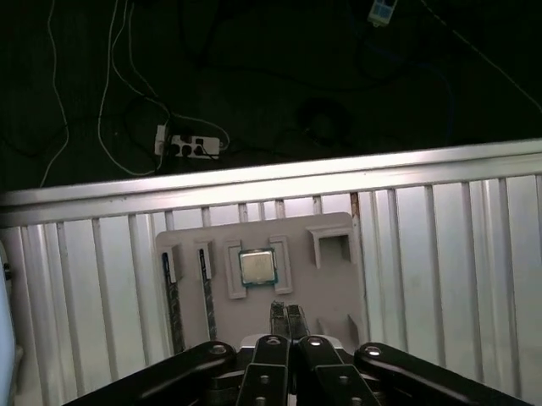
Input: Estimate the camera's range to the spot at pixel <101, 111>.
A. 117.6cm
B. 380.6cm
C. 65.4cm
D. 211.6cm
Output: A
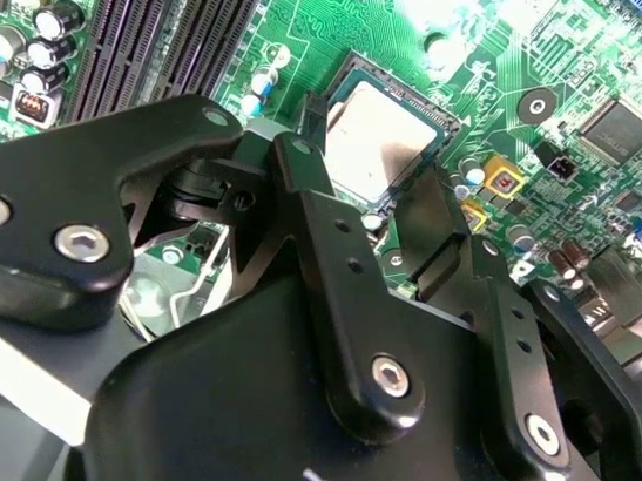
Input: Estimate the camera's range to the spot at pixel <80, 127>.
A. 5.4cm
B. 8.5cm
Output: B
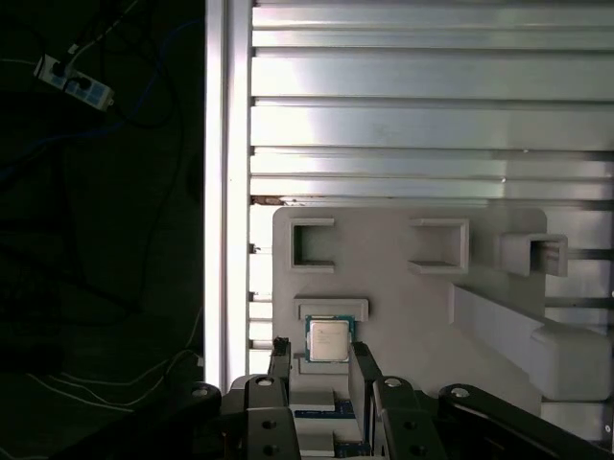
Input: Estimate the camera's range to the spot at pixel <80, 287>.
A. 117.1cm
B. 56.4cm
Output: A
